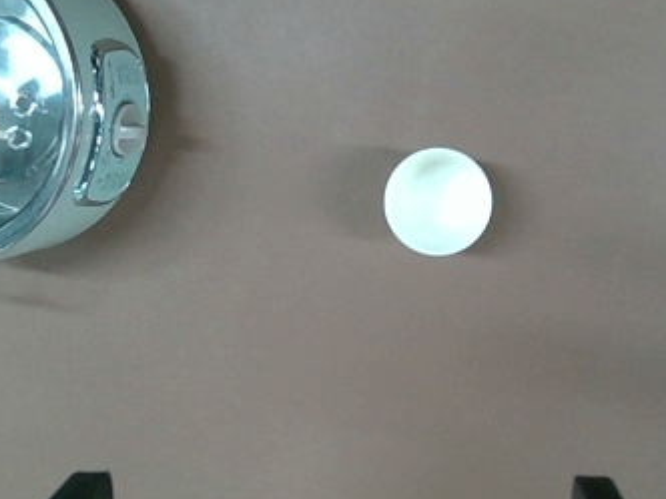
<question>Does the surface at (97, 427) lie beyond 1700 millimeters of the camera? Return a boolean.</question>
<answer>false</answer>
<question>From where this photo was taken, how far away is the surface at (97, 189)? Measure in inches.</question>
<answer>That's 22.9 inches.</answer>
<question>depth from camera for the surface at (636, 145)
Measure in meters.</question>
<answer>Close to 0.601 meters.</answer>
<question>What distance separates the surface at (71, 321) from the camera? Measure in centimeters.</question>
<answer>About 70.0 centimeters from the camera.</answer>
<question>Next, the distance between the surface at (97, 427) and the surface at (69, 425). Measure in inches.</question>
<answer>Roughly 1.0 inches in a straight line.</answer>
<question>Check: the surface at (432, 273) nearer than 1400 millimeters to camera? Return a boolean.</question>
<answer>true</answer>
